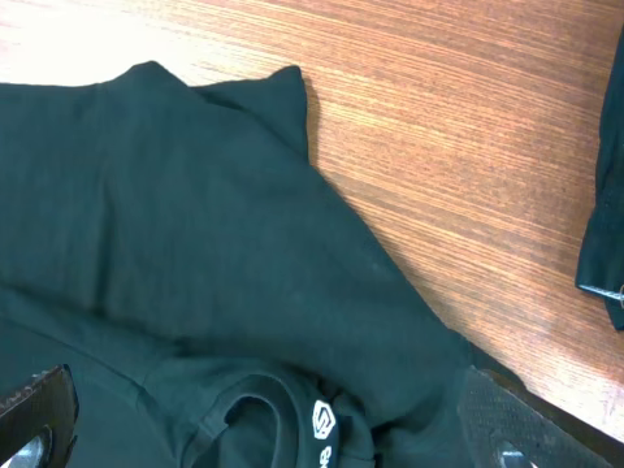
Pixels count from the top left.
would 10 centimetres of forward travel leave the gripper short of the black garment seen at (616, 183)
yes
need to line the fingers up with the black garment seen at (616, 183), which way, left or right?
Right, as far as I can tell.
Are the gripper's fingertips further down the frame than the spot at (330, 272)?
Yes.
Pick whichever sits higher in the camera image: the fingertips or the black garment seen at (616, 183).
The black garment seen at (616, 183) is higher in the camera image.
